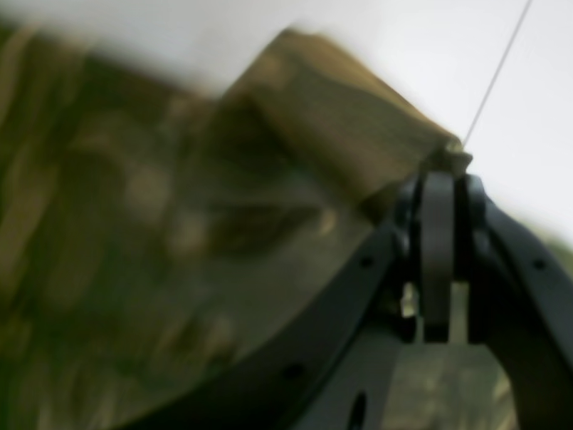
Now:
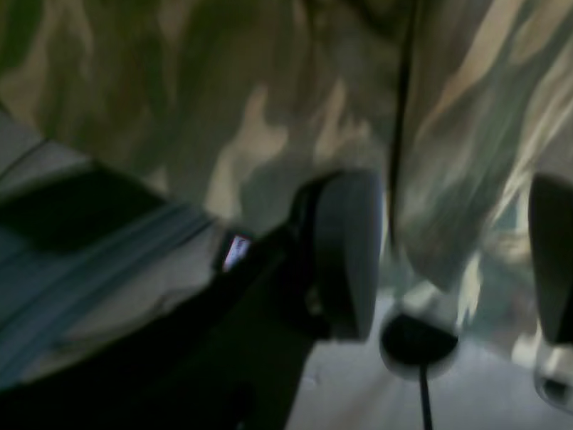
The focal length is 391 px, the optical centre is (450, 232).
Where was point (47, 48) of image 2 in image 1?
out of view
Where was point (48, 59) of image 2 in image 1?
out of view
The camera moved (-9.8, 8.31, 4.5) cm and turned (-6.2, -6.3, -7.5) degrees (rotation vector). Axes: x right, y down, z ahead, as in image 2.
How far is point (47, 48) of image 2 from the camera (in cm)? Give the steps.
Same point in image 1: out of view, so can't triangulate
Depth by eye ≈ 14.1 cm
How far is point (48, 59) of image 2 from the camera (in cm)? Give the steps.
Same point in image 1: out of view, so can't triangulate
Depth by eye ≈ 14.3 cm
